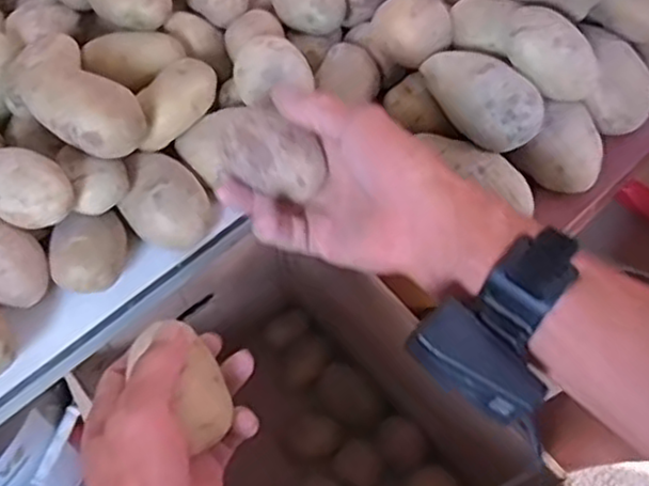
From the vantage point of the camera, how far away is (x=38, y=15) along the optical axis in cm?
59.9

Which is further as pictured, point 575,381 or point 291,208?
point 291,208

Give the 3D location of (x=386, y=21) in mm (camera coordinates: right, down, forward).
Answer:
(47, -168, 560)

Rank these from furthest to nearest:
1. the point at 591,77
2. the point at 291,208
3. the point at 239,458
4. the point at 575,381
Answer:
the point at 239,458
the point at 591,77
the point at 291,208
the point at 575,381

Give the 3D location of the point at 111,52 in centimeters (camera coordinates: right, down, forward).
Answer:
(-16.5, -14.7, 57.2)

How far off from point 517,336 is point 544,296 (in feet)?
0.084

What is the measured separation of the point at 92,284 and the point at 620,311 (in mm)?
341

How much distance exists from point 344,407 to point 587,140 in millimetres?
437

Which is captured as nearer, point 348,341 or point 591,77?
point 591,77

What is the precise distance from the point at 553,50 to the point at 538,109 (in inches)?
1.80

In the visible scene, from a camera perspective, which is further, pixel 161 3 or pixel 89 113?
pixel 161 3

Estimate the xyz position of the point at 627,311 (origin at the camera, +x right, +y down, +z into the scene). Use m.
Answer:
(0.149, 0.034, 0.362)

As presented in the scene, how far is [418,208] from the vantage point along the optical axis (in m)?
0.409

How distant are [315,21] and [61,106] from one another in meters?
0.214

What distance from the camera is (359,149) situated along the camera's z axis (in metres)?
0.427

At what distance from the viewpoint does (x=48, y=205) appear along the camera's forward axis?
0.481m

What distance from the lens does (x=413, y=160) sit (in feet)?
1.357

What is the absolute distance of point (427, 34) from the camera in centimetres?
55.6

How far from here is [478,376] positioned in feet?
1.208

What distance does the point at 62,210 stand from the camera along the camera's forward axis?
0.489 metres

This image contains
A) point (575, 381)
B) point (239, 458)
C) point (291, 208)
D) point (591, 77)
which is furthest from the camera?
point (239, 458)

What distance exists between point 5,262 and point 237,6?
0.906ft

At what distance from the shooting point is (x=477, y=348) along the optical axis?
372mm
